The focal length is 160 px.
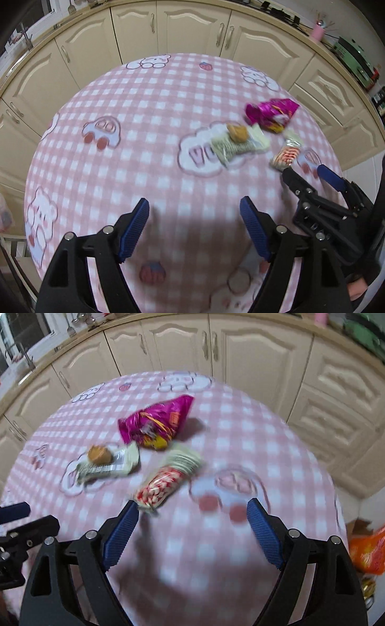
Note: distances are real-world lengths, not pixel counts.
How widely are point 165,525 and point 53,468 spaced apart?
0.181 m

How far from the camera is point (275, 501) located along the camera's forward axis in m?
0.117

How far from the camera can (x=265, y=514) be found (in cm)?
9.0

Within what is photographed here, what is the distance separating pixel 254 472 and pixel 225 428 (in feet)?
0.177

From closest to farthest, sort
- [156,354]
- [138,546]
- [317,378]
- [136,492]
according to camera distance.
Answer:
[138,546] → [136,492] → [317,378] → [156,354]

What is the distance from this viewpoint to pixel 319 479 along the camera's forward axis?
0.384 feet

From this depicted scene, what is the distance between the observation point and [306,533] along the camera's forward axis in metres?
0.099

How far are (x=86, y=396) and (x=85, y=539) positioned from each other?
0.283 m

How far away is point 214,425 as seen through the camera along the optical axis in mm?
160

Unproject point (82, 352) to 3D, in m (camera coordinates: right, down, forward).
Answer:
(-0.715, -0.731, 0.653)

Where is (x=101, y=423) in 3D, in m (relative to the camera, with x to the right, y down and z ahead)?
(-0.122, -0.059, 0.188)

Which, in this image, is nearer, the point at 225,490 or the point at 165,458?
the point at 225,490

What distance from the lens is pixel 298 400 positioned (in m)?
0.523

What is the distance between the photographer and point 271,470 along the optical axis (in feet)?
0.425

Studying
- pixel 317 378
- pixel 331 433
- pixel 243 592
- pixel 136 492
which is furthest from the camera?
pixel 331 433

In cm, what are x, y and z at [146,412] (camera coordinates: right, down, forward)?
(-4.2, -5.1, 13.9)

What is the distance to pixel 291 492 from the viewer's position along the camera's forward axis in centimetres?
11.7

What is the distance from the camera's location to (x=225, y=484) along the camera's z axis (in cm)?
13.0

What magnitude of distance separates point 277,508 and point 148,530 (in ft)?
0.336

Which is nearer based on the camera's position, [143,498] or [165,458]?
[143,498]

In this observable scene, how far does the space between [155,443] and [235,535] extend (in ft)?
0.336

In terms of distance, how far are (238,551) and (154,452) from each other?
0.375 ft

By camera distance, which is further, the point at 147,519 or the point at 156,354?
the point at 156,354
